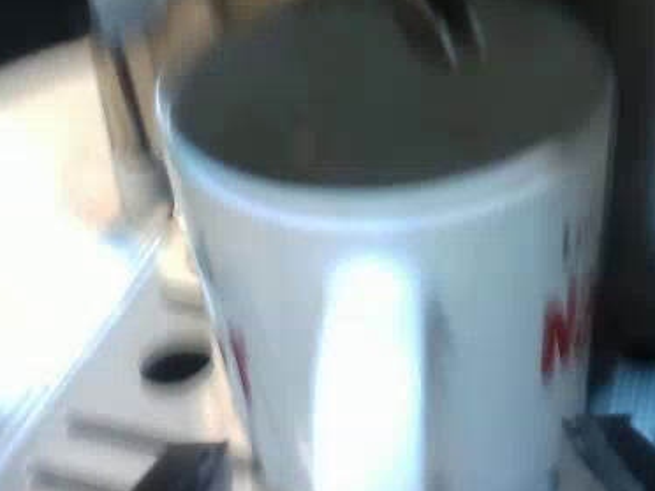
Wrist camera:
Measured from the camera, pixel 115,402 is twenty-six centimetres away.
The camera's distance to pixel 548,23 comes out to twenty centimetres.
When pixel 76,474 and pixel 537,285 are compared by distance to the camera, the closer is pixel 537,285.
The estimated depth of pixel 546,249 from the camera is nineteen centimetres.
